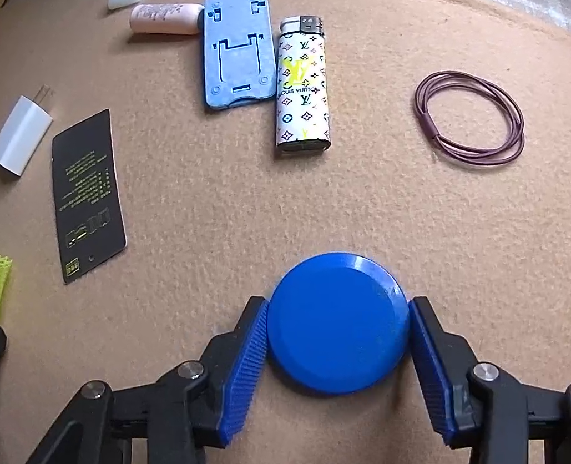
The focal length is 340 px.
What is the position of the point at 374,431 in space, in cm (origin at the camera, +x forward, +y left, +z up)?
(11.1, -3.1, -7.6)

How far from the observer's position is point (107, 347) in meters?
0.14

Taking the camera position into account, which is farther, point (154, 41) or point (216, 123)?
point (154, 41)

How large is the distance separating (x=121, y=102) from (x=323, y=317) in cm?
16.6

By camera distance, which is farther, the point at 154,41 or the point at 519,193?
the point at 154,41

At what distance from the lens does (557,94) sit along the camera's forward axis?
0.13m

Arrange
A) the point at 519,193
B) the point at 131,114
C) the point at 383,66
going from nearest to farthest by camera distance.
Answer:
the point at 519,193
the point at 383,66
the point at 131,114

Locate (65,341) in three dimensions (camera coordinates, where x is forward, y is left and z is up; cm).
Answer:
(14.6, 11.7, -5.7)

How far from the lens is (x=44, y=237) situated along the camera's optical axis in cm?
16.5

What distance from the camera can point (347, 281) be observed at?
0.11 metres

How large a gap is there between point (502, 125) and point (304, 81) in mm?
95

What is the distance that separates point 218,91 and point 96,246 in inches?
3.83

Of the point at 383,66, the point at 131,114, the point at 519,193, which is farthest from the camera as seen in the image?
the point at 131,114

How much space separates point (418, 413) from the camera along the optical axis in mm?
109

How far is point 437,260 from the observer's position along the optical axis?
0.12 meters

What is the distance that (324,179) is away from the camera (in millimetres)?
140

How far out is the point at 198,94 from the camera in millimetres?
166

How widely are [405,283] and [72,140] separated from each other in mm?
203

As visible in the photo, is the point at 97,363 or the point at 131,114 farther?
the point at 131,114

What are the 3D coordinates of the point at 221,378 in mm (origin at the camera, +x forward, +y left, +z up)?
(76, 16, -35)

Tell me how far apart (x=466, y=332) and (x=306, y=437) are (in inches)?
2.90

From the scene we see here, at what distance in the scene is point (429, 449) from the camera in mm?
104

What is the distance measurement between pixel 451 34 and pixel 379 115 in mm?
74
